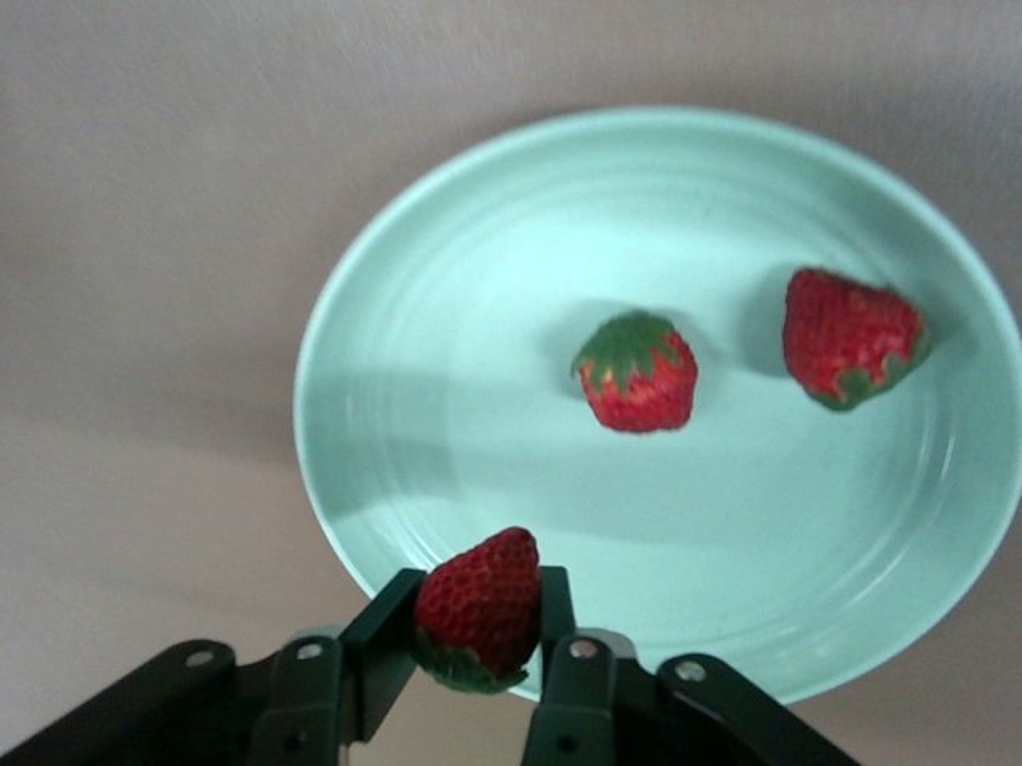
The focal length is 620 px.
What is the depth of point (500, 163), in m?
0.15
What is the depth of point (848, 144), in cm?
15.2
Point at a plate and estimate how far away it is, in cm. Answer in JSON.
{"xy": [789, 538], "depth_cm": 19.8}
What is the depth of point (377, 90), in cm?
16.4
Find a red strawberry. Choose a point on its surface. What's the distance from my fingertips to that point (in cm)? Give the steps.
Where the fingertips would meet: pixel (477, 623), depth ≈ 16.4 cm
Red strawberry: pixel (856, 335), depth ≈ 14.5 cm
Ahead = object depth − fingertip depth = 14.5 − 16.4 = -1.9 cm
Right of the fingertips ≈ 9.1 cm
Down from the fingertips ≈ -7.5 cm
Distance = √(ahead² + right² + down²) = √((-1.9)² + 9.1² + (-7.5)²) = 11.9 cm
